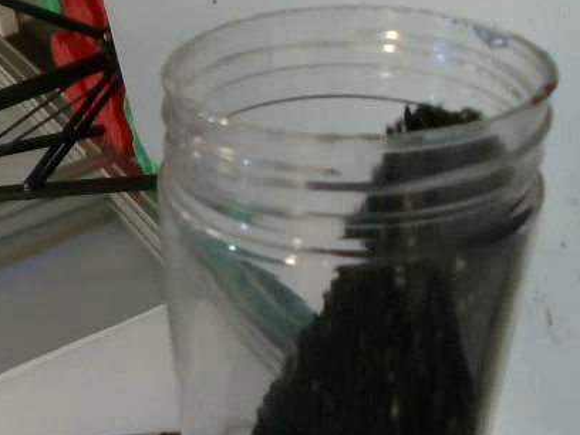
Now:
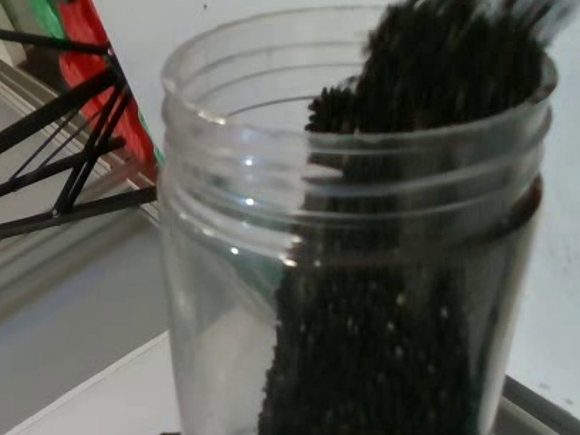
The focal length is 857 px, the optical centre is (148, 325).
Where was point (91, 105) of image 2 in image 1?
[76, 88]
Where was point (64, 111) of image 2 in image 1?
[47, 89]
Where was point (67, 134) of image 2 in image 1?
[46, 113]
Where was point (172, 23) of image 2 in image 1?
[178, 14]
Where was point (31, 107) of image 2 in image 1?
[13, 79]
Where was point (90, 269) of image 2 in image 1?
[50, 250]
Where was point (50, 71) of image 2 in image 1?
[38, 49]
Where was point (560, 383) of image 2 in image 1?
[505, 421]
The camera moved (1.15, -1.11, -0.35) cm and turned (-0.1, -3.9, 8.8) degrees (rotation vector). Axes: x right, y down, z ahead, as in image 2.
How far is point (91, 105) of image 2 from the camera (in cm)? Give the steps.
In image 1: (76, 88)
Lens distortion: small
With the camera's turn undone = (76, 88) rotated by (0.1, 3.9, -8.8) degrees = (99, 97)
Disparity in x = 99 - 91 = 8 px, too small to triangulate
Depth by eye ~ 130.1 cm
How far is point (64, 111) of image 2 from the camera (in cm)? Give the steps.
In image 1: (47, 89)
Lens distortion: small
With the camera's turn undone = (47, 89) rotated by (0.1, 3.9, -8.8) degrees = (71, 103)
Disparity in y = 103 - 111 = -8 px, too small to triangulate
Depth by eye ~ 100.4 cm
